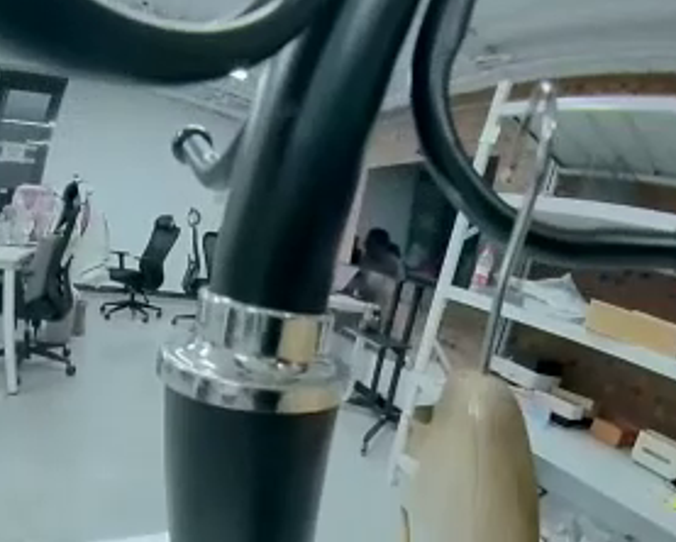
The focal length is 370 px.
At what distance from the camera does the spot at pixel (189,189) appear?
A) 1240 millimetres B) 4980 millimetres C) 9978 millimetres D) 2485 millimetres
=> B)
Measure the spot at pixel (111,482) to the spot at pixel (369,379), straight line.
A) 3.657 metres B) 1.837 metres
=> B)
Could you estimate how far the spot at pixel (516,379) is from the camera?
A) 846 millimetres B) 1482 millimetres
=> B)
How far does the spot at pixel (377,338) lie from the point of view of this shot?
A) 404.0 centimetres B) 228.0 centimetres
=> B)
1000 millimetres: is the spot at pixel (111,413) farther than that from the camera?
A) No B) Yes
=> B)
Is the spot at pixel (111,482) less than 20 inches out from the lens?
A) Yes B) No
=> B)
